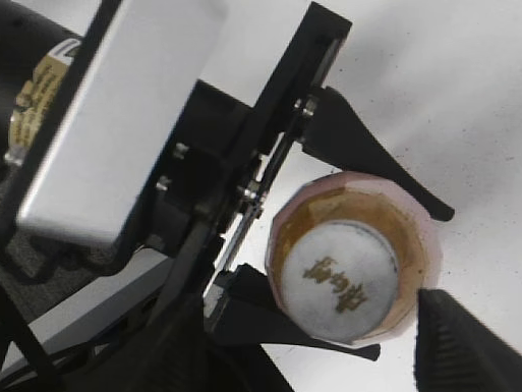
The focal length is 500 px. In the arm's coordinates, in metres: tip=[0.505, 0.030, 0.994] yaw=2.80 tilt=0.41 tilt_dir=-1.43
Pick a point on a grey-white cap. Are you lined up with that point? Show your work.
Grey-white cap: pixel (340, 280)
Going straight down, the gripper lands at: (314, 326)
Error right in the image ≈ 0.006 m
Error up in the image ≈ 0.012 m
Image right, in the arm's axes = (cos(yaw), sin(yaw)) = (cos(2.80), sin(2.80)) = (-0.942, 0.335)
Image up, in the arm's axes = (-sin(yaw), cos(yaw)) = (-0.335, -0.942)
Move = error right × image right + error up × image up = 0.006 × (-0.942, 0.335) + 0.012 × (-0.335, -0.942) = (-0.010, -0.009) m
New position = tip + move = (0.505, 0.030) + (-0.010, -0.009) = (0.495, 0.021) m
Distance to move = √((-0.010)² + (-0.009)²) = 0.013 m
Lined up (within 0.02 m)? 0.013 < 0.02, so yes
